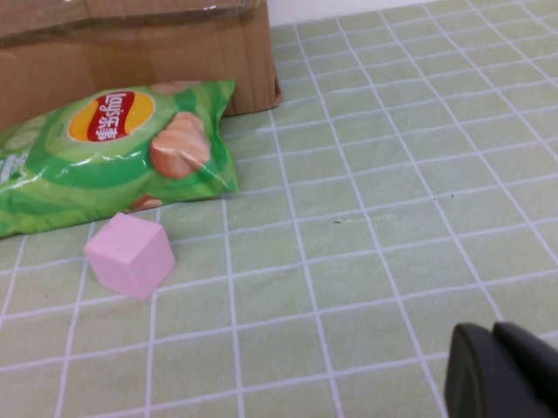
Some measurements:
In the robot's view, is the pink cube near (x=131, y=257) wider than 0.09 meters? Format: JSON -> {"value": false}
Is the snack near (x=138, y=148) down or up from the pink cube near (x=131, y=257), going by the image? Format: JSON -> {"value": "up"}
